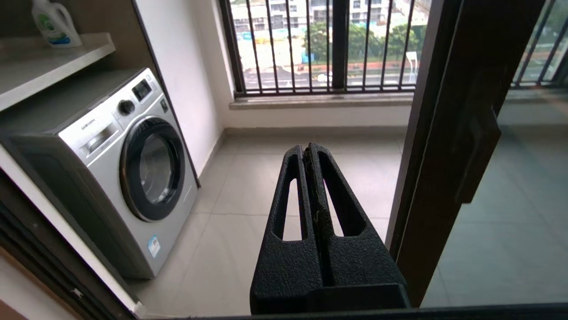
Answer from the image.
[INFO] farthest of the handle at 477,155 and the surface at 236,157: surface at 236,157
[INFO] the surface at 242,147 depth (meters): 2.21
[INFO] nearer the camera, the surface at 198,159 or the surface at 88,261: surface at 88,261
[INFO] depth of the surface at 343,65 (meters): 2.02
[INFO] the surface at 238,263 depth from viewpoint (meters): 1.43
